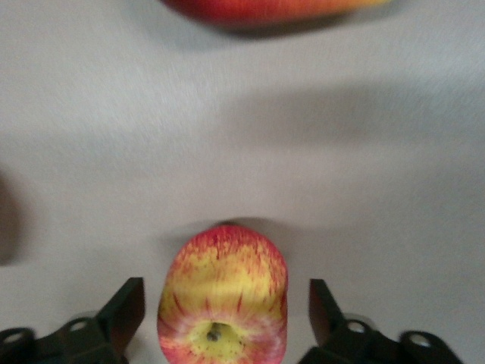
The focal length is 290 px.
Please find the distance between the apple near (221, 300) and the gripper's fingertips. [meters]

Approximately 0.041 m.

